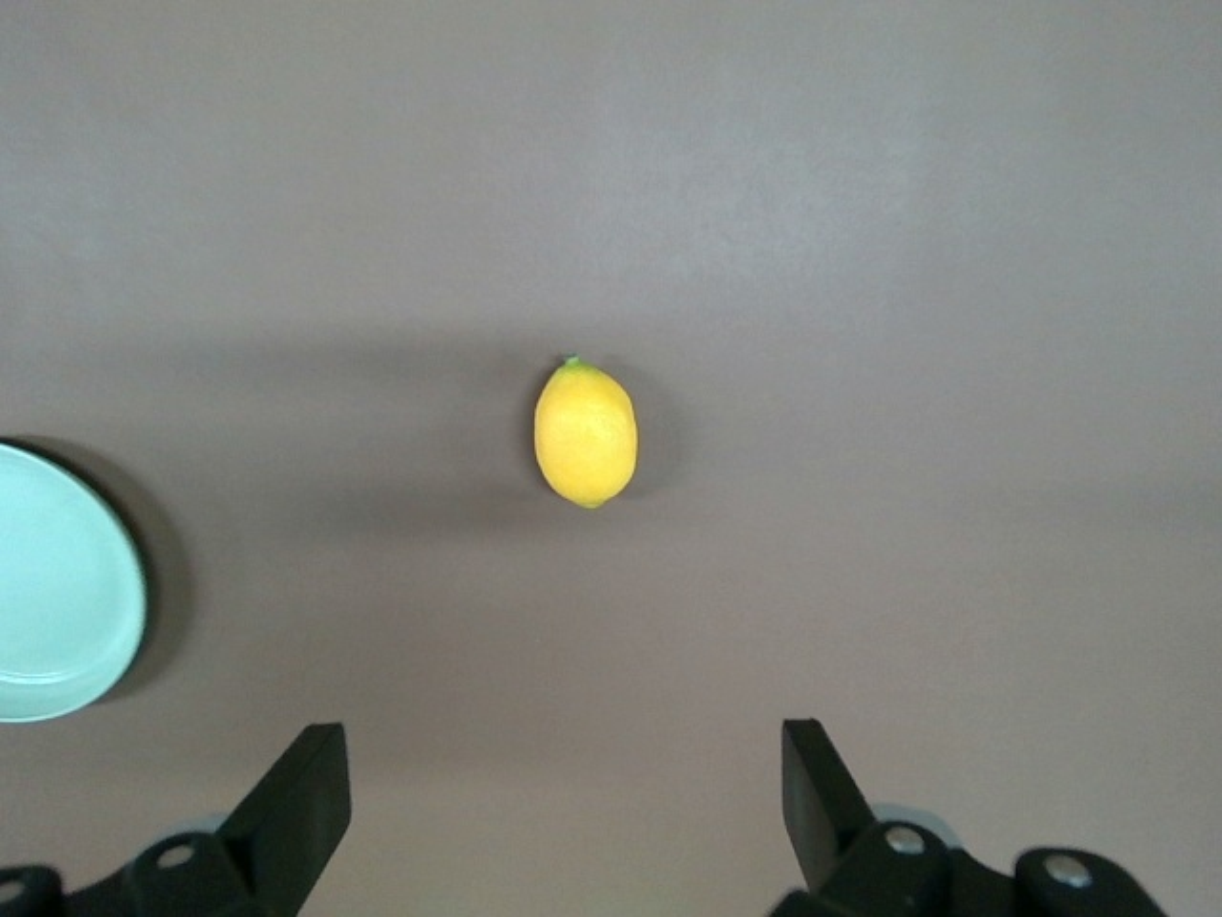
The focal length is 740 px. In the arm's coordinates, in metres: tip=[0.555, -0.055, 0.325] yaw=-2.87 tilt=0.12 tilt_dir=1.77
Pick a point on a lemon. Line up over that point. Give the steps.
Lemon: at (583, 432)
Going straight down, the gripper lands at: (596, 455)
Error right in the picture ≈ -0.007 m
Error up in the picture ≈ 0.012 m
Picture right, in the arm's axes = (cos(yaw), sin(yaw)) = (cos(-2.87), sin(-2.87)) = (-0.963, -0.268)
Picture up, in the arm's axes = (-sin(yaw), cos(yaw)) = (0.268, -0.963)
Move = error right * picture right + error up * picture up = -0.007 * (-0.963, -0.268) + 0.012 * (0.268, -0.963) = (0.010, -0.010) m
Goal = tip + move = (0.555, -0.055) + (0.010, -0.010) = (0.565, -0.065) m
Distance to move = sqrt(0.010^2 + (-0.010)^2) = 0.014 m
Lined up to begin with (within 0.02 m)? 0.014 < 0.02, so yes
